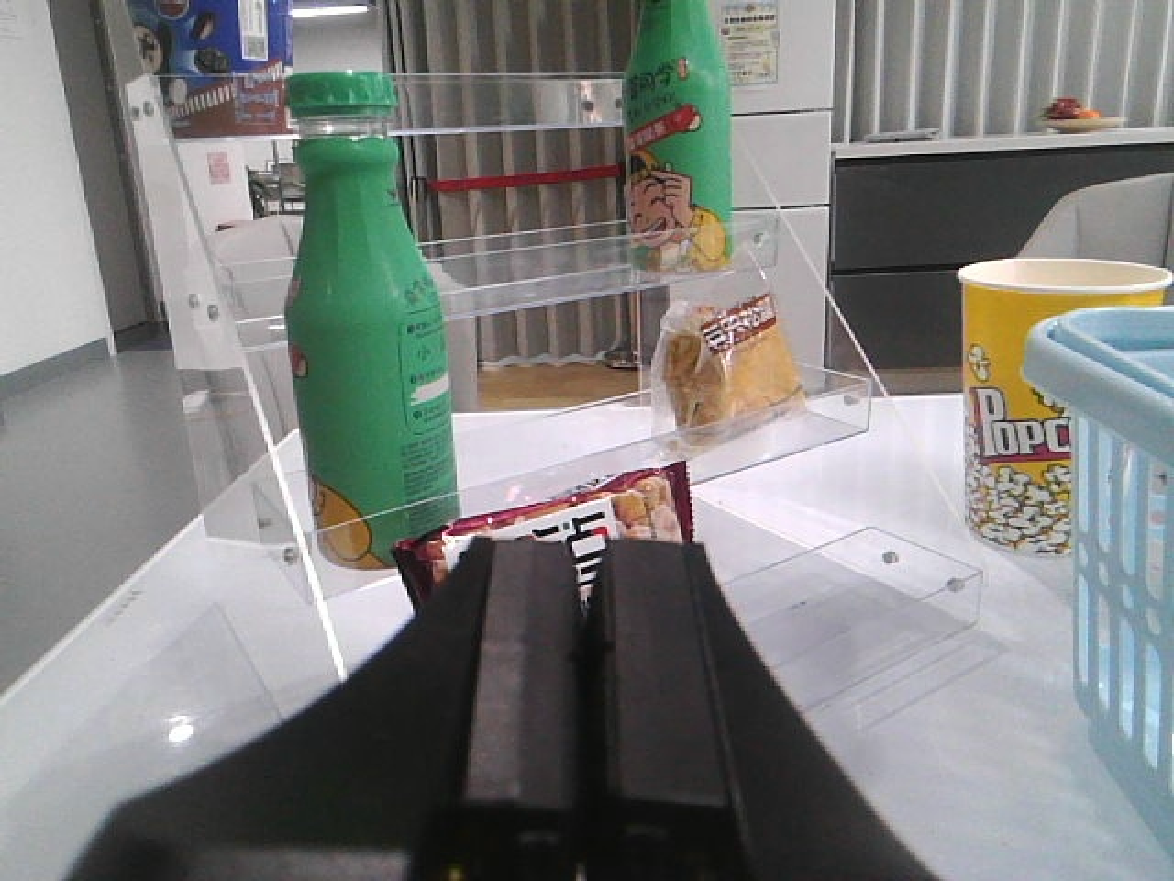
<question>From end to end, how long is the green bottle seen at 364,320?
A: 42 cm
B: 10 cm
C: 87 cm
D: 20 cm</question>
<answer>D</answer>
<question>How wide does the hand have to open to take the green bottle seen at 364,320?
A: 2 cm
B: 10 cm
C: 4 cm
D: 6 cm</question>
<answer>D</answer>
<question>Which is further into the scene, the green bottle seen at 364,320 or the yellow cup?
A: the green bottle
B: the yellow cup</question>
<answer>B</answer>
